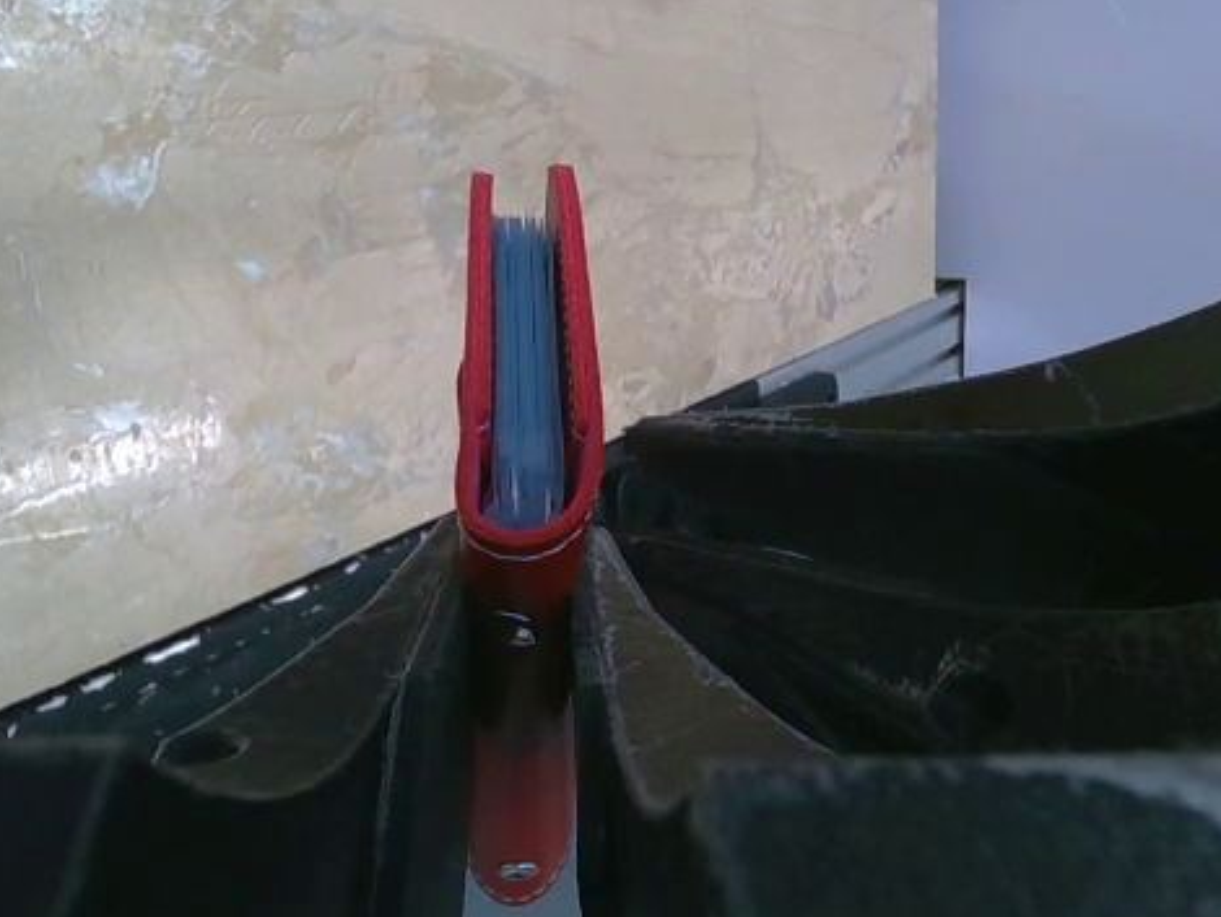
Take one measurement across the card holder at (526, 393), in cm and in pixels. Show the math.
Physical span ≈ 10.9 cm
Opposite edges: (516, 903), (537, 222)
Span in the image = √((537 - 516)² + (903 - 222)²) = 681 px
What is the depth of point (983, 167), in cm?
69.8
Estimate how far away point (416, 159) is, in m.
0.366
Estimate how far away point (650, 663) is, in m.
0.091
